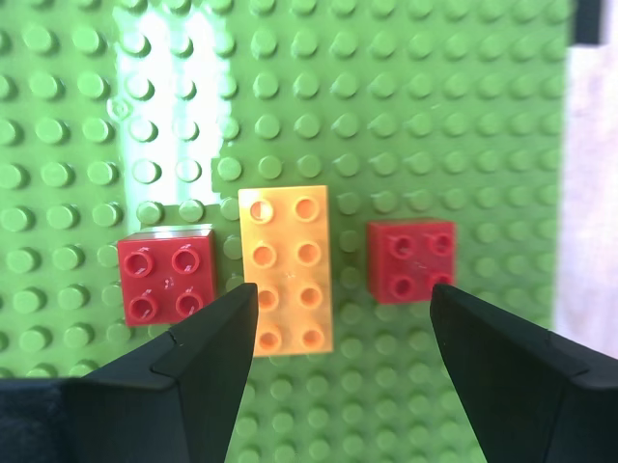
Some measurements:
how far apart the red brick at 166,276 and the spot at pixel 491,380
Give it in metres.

0.115 m

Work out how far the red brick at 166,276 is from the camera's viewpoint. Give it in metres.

0.144 m

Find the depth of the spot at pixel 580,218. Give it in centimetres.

18.8 cm

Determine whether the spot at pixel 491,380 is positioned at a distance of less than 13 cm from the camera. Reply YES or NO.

YES

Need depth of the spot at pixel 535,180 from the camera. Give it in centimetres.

17.9 cm

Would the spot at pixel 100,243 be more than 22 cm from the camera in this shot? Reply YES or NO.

NO

